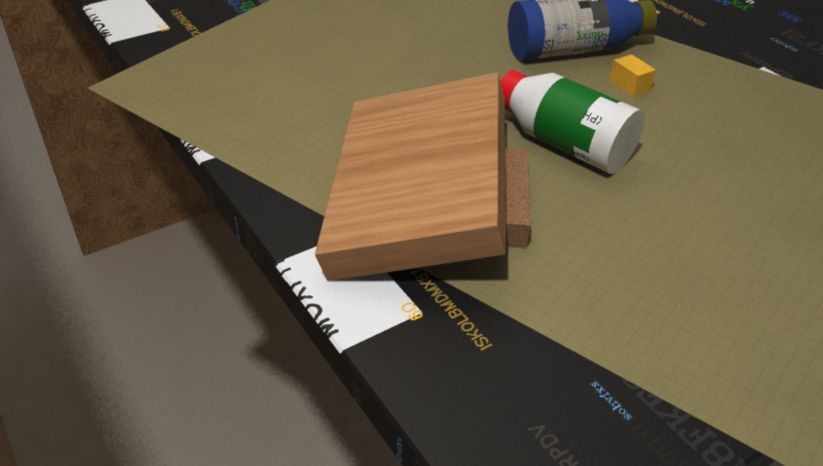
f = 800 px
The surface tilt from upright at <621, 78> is 0°.
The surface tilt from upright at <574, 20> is 37°.
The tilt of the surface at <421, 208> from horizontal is 17°.
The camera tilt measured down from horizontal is 42°.
